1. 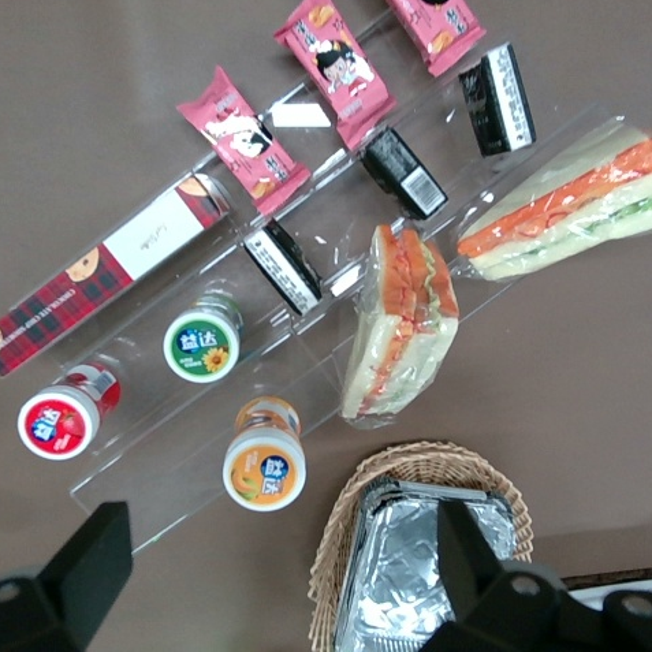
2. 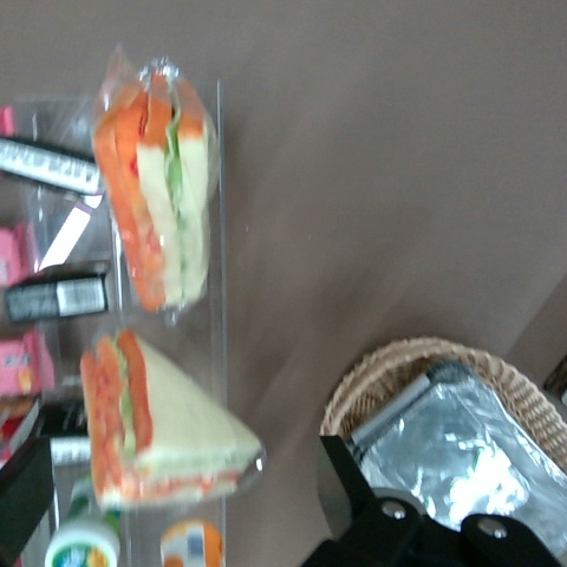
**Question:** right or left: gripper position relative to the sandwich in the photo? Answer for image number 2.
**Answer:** right

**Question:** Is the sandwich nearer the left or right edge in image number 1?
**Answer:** right

